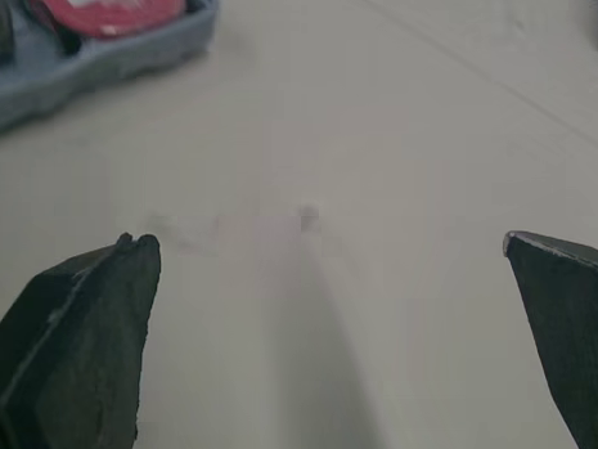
Pixel (529,305) and pixel (9,21): which of them is farther from the lens?

pixel (9,21)

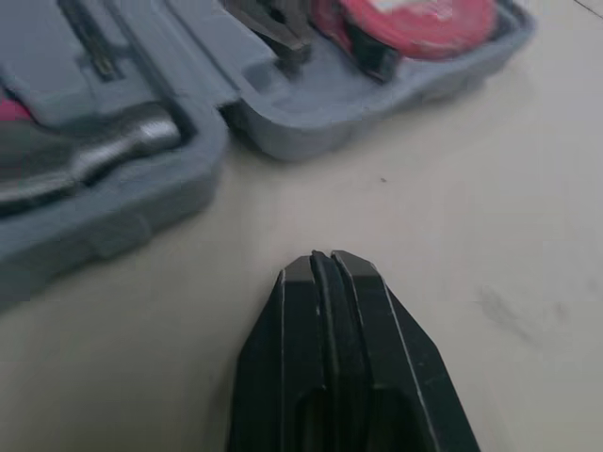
Pixel (89,141) and pixel (220,189): which of them is farther from the lens?

pixel (220,189)

